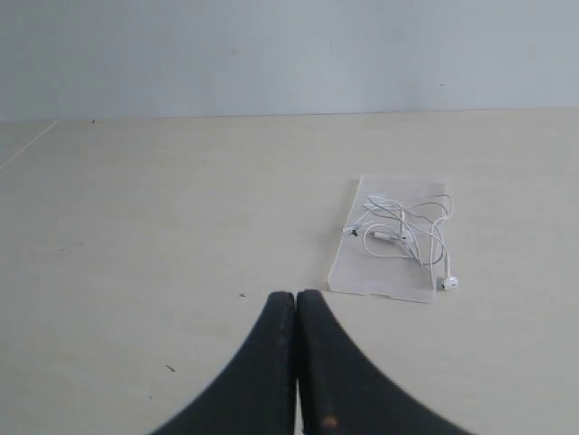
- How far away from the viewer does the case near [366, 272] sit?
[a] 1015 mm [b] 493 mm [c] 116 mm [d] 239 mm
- [b]
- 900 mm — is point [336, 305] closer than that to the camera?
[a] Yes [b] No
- [a]
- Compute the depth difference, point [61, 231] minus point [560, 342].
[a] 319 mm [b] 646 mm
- [a]
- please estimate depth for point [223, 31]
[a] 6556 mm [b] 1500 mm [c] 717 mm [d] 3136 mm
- [c]
